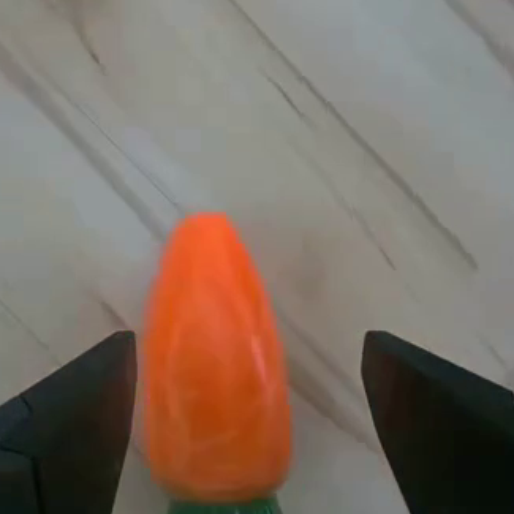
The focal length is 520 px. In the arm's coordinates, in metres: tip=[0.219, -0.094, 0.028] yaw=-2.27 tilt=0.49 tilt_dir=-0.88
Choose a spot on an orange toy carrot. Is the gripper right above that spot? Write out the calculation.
Orange toy carrot: pixel (217, 393)
Going straight down, the gripper lands at: (242, 347)
Offset right in the image ≈ -0.006 m
Offset up in the image ≈ -0.010 m
Image right, in the arm's axes = (cos(yaw), sin(yaw)) = (cos(-2.27), sin(-2.27)) = (-0.644, -0.765)
Image up, in the arm's axes = (-sin(yaw), cos(yaw)) = (0.765, -0.644)
Move = offset right × image right + offset up × image up = -0.006 × (-0.644, -0.765) + (-0.010) × (0.765, -0.644) = (-0.004, 0.011) m
Target = tip + move = (0.219, -0.094) + (-0.004, 0.011) = (0.215, -0.083) m
Distance to move = √((-0.004)² + 0.011²) = 0.012 m
Lined up (within 0.02 m)? 0.012 < 0.02, so yes
